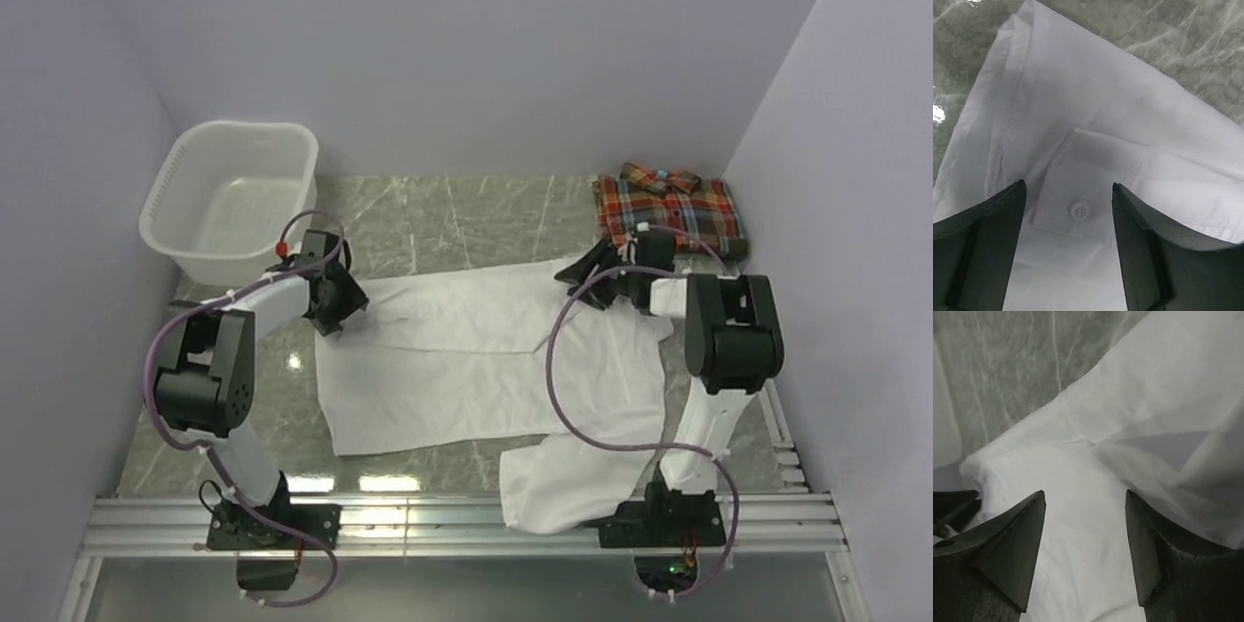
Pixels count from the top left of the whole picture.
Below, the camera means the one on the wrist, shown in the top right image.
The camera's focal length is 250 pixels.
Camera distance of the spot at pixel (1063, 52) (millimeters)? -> About 125 mm from the camera.
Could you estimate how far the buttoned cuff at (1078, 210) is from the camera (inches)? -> It's about 6.4 in away.
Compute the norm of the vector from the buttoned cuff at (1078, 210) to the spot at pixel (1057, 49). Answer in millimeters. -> Straight line: 96 mm.
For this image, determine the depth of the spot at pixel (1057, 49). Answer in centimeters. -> The spot at pixel (1057, 49) sits about 12.4 cm away.
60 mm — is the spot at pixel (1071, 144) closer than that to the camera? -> no
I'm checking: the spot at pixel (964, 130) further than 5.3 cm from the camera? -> yes
